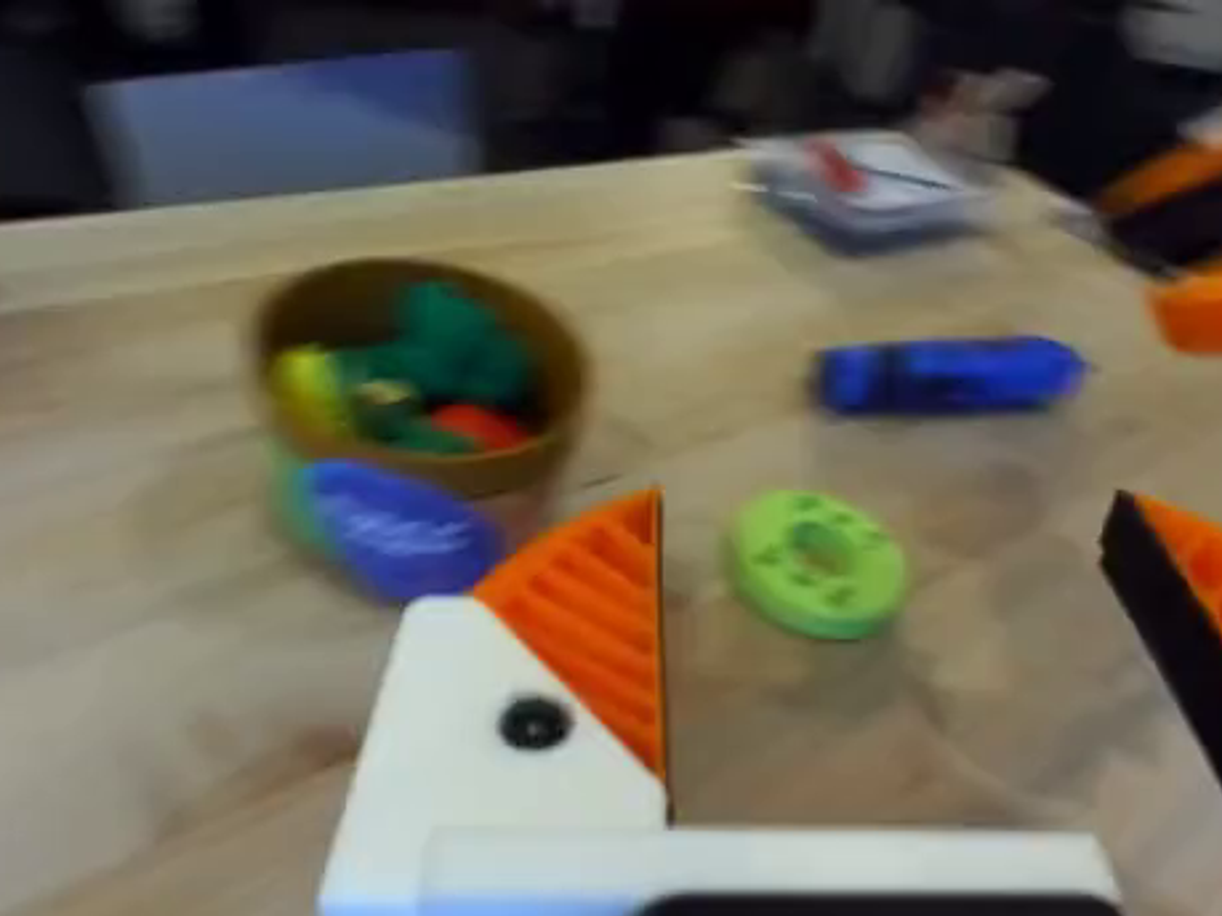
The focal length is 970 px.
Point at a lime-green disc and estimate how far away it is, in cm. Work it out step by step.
Location: (815, 557)
Edges: (731, 537), (903, 594)
Apparent size = sqrt((903 - 731)^2 + (594 - 537)^2) = 181 px
Real size: about 8.8 cm
Depth = focal length * real size / apparent size = 970 * 8.8 / 181 = 47.2 cm
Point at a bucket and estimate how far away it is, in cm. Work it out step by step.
Location: (413, 517)
Edges: (270, 430), (579, 430)
Apparent size = 579 - 270 = 309 px
Real size: about 11.5 cm
Depth = focal length * real size / apparent size = 970 * 11.5 / 309 = 36.1 cm
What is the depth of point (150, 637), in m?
0.379
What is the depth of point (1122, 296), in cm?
85.9
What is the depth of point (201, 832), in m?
0.330
